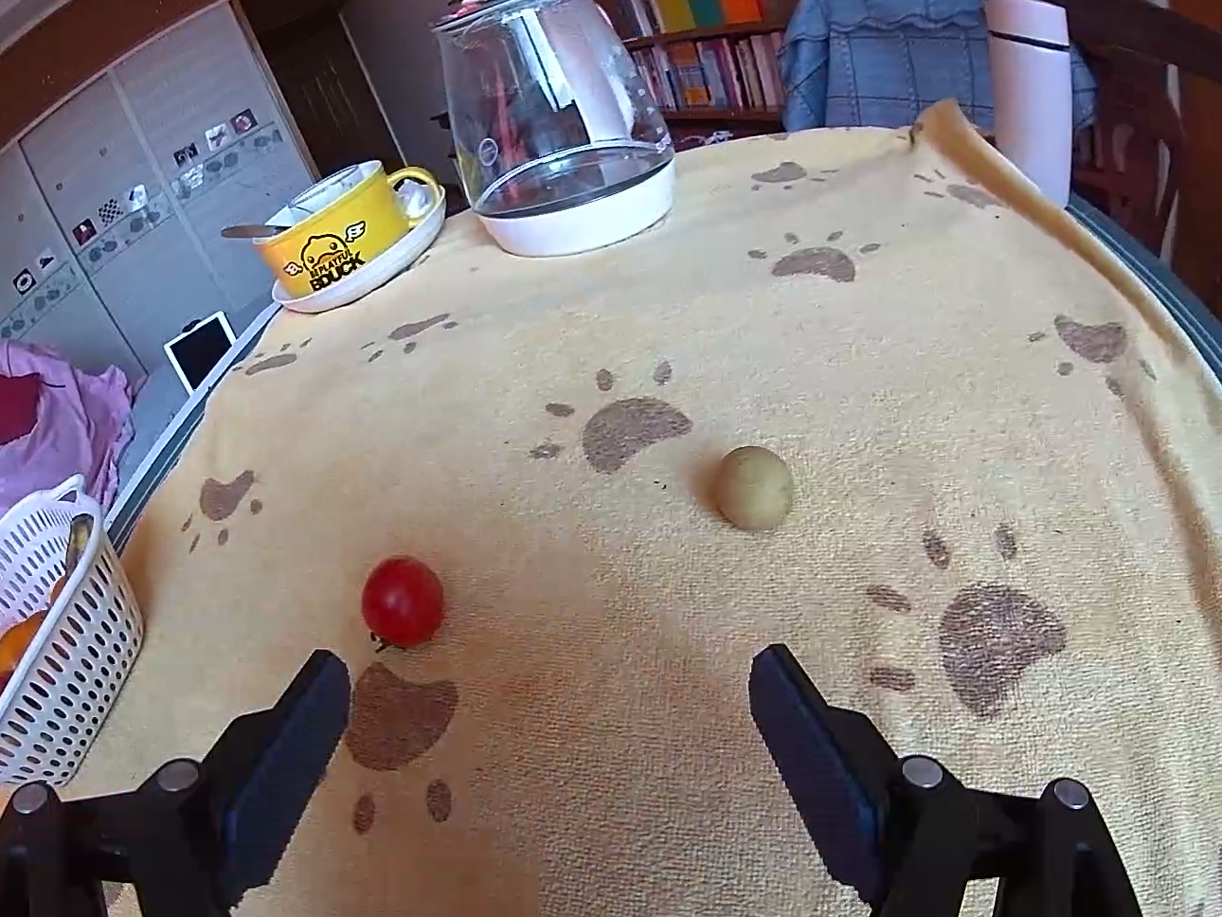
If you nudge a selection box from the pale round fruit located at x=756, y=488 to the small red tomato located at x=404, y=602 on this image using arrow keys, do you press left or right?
Left.
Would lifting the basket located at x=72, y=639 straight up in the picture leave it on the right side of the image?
No.
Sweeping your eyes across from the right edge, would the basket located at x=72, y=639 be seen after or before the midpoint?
After.
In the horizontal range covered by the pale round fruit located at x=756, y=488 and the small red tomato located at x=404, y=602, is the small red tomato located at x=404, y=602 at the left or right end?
Left.
